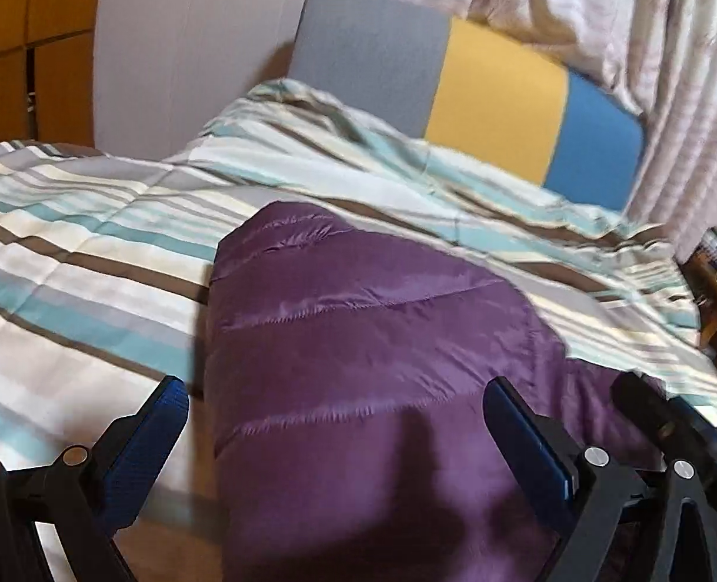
Of the two, pixel <119, 321> and pixel <307, 196>, which one is farther back?
pixel <307, 196>
between pixel <93, 75> and pixel <116, 384> which is further from camera
pixel <93, 75>
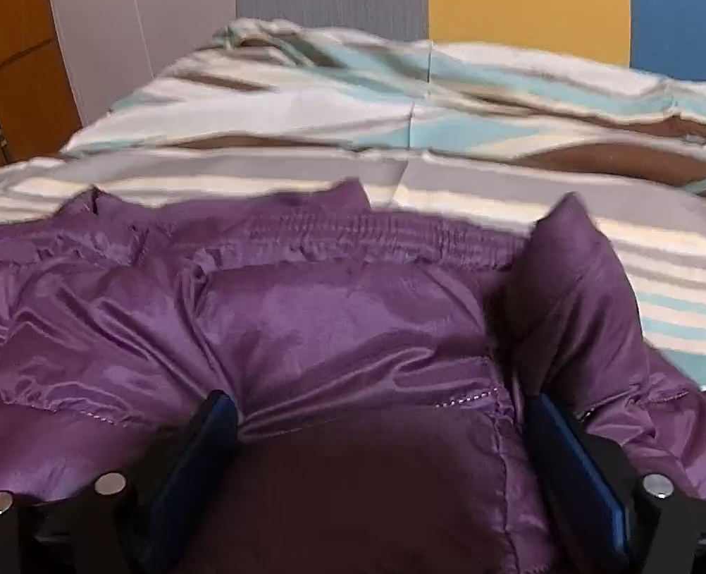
Of the two, pixel <626, 517> and pixel <341, 529>, which one is farther back?
pixel <341, 529>
between pixel <85, 60> and pixel <403, 379> which is further from camera
pixel <85, 60>
